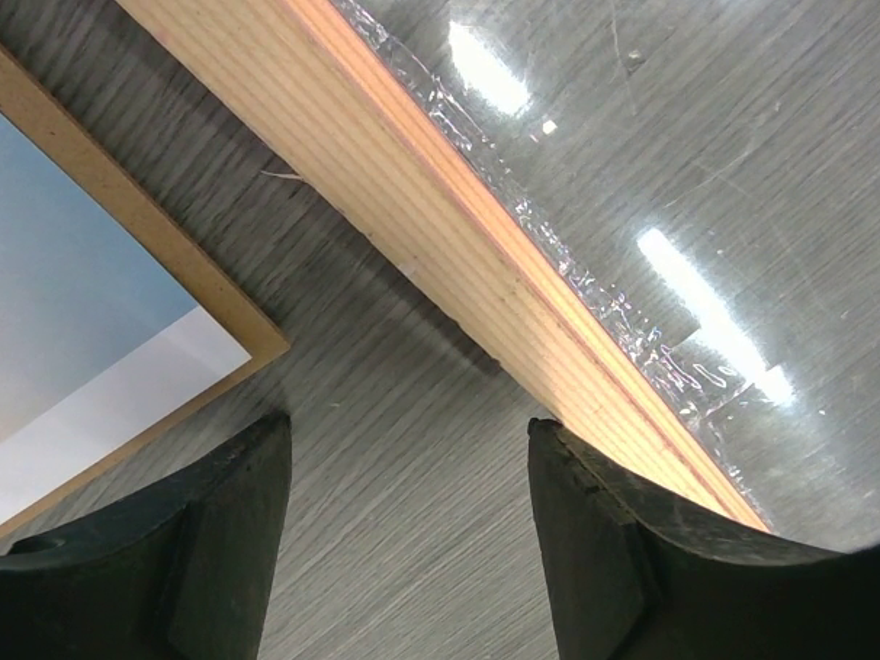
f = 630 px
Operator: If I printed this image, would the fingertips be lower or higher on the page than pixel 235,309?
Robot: lower
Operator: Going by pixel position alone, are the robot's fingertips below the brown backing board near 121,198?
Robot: yes
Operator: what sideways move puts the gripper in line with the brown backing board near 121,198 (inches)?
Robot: 1.9 inches to the left
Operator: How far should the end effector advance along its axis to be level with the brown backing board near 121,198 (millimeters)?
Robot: 7 millimeters
